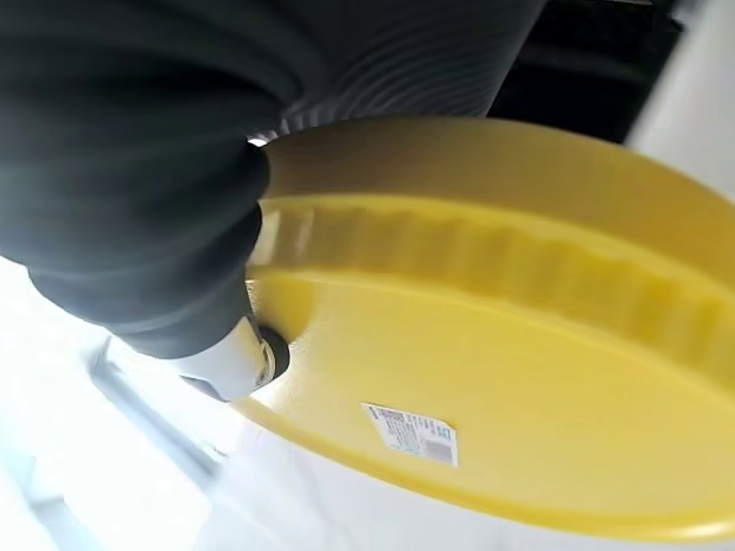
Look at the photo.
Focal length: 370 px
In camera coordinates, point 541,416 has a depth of 122 millimeters.
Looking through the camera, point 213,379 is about 91 millimeters away.
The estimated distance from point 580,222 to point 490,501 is 193 millimeters.
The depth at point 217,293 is 70 millimeters.
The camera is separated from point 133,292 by 62 millimeters.
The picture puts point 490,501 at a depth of 200 millimeters.
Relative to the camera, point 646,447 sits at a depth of 116 millimeters.
